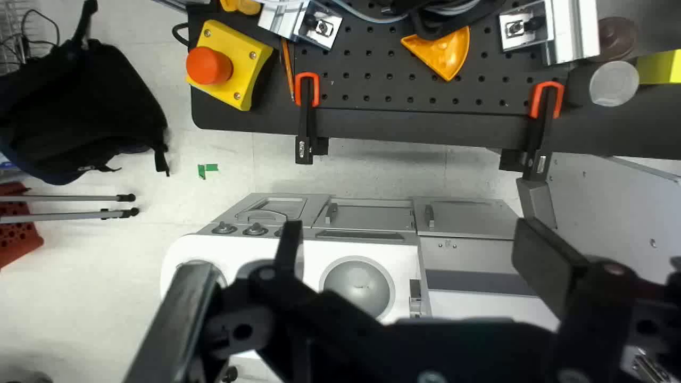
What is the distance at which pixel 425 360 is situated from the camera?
0.075 m

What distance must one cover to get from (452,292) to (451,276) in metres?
0.081

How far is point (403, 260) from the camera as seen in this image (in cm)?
81.0

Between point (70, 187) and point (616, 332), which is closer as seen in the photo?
point (616, 332)

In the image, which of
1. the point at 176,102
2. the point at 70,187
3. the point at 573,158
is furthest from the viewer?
the point at 70,187

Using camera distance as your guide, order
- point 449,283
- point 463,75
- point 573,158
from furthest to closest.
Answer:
1. point 449,283
2. point 573,158
3. point 463,75

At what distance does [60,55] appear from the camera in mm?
1175

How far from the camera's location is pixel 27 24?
4.540ft

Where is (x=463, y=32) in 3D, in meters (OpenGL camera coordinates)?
(0.134, 0.174, -0.425)

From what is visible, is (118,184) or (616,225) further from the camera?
(118,184)

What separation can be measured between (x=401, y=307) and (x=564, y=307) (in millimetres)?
739

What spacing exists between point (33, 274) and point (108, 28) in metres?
1.087

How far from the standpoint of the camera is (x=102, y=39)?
1333 millimetres

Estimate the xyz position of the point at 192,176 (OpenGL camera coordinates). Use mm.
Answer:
(-524, 57, -1385)

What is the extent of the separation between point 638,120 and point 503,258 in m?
0.456

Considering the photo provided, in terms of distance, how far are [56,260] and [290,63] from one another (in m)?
1.637

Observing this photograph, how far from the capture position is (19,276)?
1664 millimetres

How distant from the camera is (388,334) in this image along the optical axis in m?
0.086

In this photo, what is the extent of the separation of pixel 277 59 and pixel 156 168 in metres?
1.059

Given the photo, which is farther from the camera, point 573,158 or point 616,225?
point 573,158

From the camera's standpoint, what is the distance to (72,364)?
1.743 meters

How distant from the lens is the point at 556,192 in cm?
67.3

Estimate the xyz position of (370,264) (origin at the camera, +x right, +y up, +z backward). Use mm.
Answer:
(64, -154, -829)
